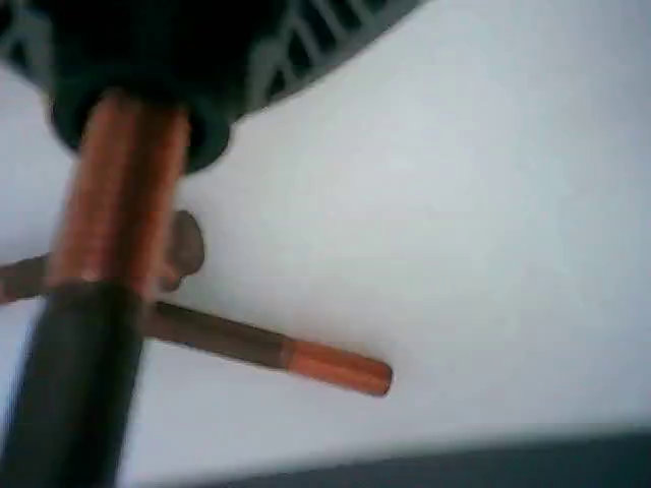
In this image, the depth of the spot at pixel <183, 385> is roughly 0.219 meters.
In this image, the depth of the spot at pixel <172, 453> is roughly 0.204 meters.
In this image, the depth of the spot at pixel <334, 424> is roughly 0.215 meters.
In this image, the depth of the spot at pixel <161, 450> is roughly 0.204 meters.
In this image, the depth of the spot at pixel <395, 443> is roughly 0.212 meters.
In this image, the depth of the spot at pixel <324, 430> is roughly 0.213 meters.
